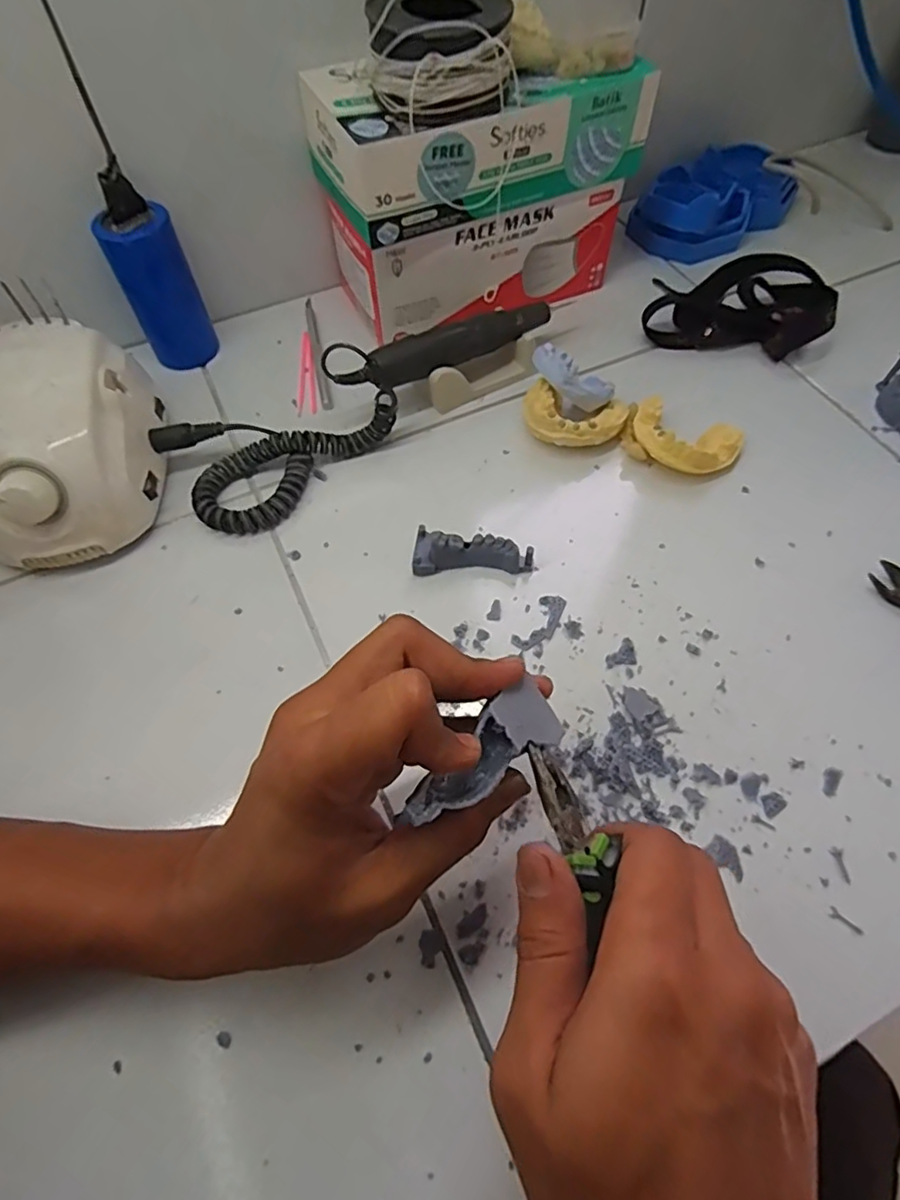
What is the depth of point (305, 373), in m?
0.47
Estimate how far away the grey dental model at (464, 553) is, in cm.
36.5
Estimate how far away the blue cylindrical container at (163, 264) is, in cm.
43.6
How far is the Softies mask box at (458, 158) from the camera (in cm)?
41.1
